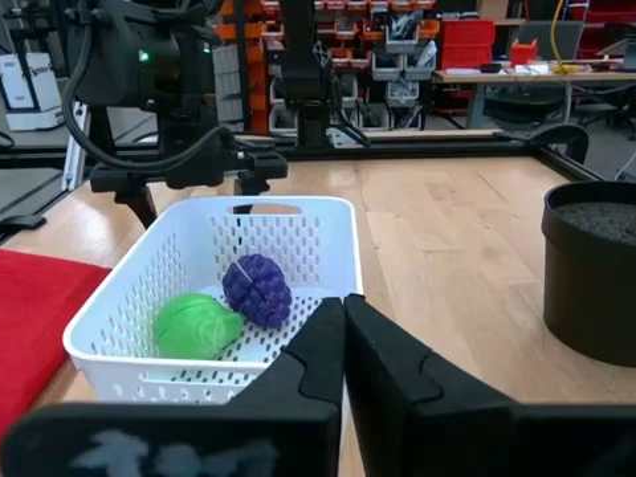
The point at (592, 247) lies at roughly 0.27m from the camera.
Between the point at (432, 217) and the point at (225, 45), the distance is 2.31m.
From the lens, the point at (432, 217) is about 0.52m away.
Ranking the point at (449, 236) and the point at (575, 117) by depth, the farther comes out as the point at (575, 117).
